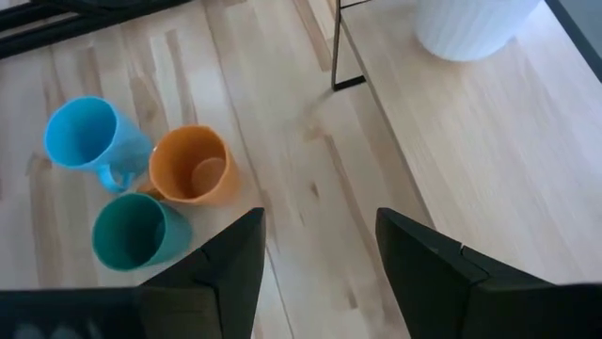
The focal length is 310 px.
Q: Going 100 millimetres along the direction the fingers point: short of the blue mug @ <95, 141> still? Reply YES or NO.
A: YES
Q: The gripper tips — how far from the orange ceramic mug @ <193, 170>? Answer in a sentence.
A: The Euclidean distance from the gripper fingertips to the orange ceramic mug @ <193, 170> is 345 millimetres.
Q: Measure the sideways offset of the blue mug @ <95, 141> from the jaws. Answer in a sentence.
A: The lateral offset of the blue mug @ <95, 141> from the gripper fingertips is 287 millimetres left.
